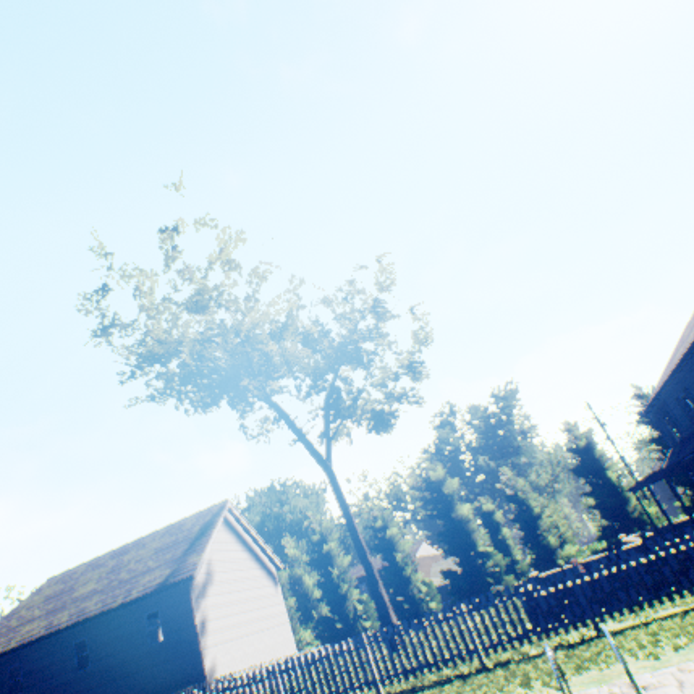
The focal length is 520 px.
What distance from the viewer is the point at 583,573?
1251 centimetres

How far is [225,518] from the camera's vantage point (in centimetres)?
3239

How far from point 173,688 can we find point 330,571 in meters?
20.3

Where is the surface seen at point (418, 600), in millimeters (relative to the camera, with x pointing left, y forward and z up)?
(-4964, 39170, -18915)

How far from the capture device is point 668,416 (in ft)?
100

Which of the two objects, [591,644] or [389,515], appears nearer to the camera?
[591,644]

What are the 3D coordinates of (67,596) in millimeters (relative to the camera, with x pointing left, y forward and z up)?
(17827, 30964, -15807)

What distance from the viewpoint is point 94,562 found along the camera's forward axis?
33801 millimetres

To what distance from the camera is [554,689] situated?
8673mm

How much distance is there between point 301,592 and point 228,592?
1485 inches

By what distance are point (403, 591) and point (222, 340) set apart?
2590cm

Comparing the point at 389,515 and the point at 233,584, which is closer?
the point at 233,584

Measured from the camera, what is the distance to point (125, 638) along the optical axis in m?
26.4

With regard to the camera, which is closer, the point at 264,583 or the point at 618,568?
the point at 618,568

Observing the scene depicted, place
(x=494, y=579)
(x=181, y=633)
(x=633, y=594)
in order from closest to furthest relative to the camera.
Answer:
(x=633, y=594) → (x=181, y=633) → (x=494, y=579)

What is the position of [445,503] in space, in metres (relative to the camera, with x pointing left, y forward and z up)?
(-7.44, 41.89, -12.46)

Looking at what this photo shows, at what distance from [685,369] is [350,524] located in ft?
55.0

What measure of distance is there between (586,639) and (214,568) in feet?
73.2

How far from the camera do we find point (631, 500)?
3883 cm

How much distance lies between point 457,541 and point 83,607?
26.1 m

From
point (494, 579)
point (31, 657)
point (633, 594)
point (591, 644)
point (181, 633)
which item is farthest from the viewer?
point (494, 579)

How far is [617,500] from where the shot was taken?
126 feet

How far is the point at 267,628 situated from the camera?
31.2 meters
